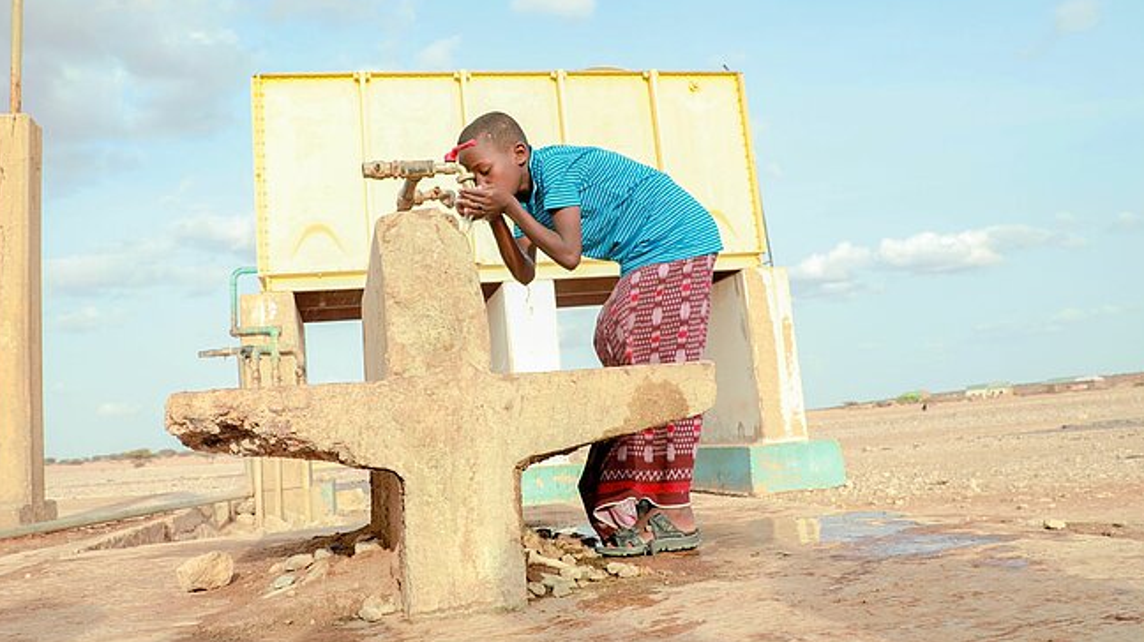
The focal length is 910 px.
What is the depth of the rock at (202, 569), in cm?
356.1
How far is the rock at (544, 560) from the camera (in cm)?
312.9
